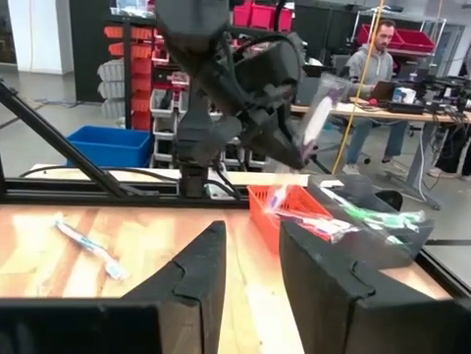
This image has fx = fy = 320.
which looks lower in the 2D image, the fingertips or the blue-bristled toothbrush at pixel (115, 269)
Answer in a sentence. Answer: In the 2D image, the blue-bristled toothbrush at pixel (115, 269) appears lower than the fingertips.
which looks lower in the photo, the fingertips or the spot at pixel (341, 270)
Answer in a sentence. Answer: In the photo, the spot at pixel (341, 270) appears lower than the fingertips.
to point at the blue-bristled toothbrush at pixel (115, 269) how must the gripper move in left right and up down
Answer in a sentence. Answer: 15.7 centimeters left and 21.7 centimeters down should do it.
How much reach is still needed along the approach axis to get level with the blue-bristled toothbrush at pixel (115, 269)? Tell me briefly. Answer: Approx. 27.0 centimeters.
